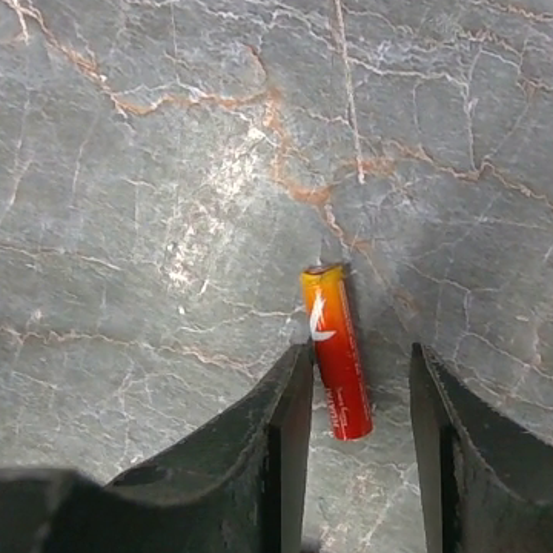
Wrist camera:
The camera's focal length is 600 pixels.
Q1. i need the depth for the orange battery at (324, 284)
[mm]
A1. ~143 mm

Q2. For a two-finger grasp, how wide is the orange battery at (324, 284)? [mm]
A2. ~10 mm

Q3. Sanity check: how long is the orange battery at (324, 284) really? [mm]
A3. ~44 mm

